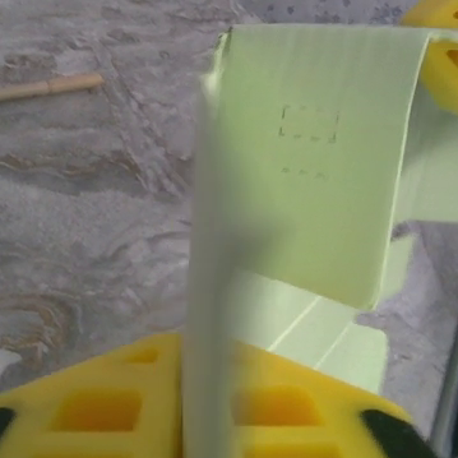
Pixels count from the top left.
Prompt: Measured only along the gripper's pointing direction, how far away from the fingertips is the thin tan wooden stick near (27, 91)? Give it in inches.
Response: 13.7 in or so.

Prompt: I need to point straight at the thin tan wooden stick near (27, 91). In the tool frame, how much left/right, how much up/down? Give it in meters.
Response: It's 0.137 m to the left and 0.051 m down.

